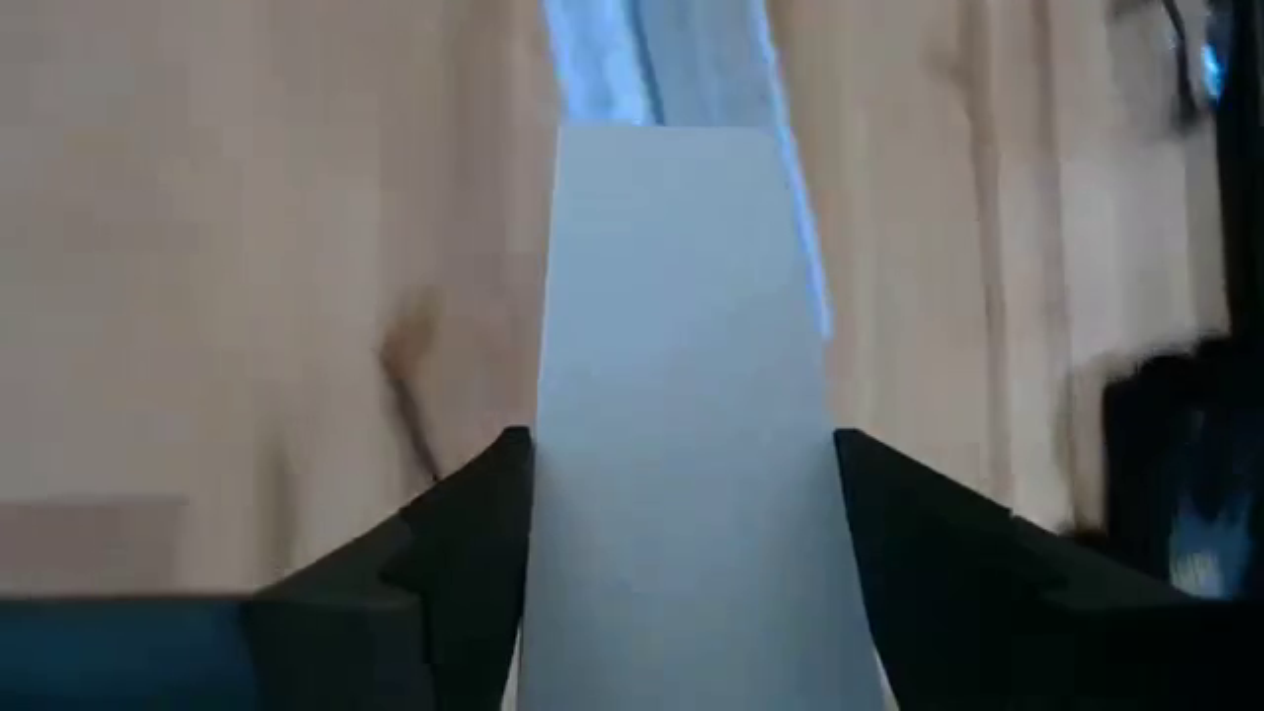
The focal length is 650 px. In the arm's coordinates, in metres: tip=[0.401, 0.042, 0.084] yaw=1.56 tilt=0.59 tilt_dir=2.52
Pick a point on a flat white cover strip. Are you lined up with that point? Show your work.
Flat white cover strip: at (682, 397)
Where the gripper would land: (687, 465)
Gap right in the picture ~ -0.005 m
Gap up in the picture ~ 0.011 m
Picture right, in the arm's axes = (cos(yaw), sin(yaw)) = (cos(1.56), sin(1.56)) = (0.011, 1.000)
Picture up, in the arm's axes = (-sin(yaw), cos(yaw)) = (-1.000, 0.011)
Move = gap right * picture right + gap up * picture up = -0.005 * (0.011, 1.000) + 0.011 * (-1.000, 0.011) = (-0.011, -0.005) m
Goal = tip + move = (0.401, 0.042) + (-0.011, -0.005) = (0.390, 0.037) m
Distance to move = sqrt((-0.011)**2 + (-0.005)**2) = 0.012 m
Lined up (within 0.02 m)? 0.012 < 0.02, so yes
